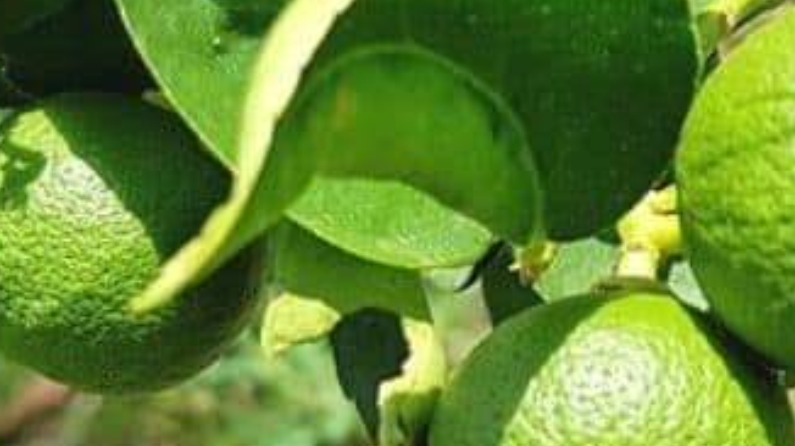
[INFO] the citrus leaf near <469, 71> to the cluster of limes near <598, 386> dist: 0.044 meters
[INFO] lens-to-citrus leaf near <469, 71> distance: 0.507 meters
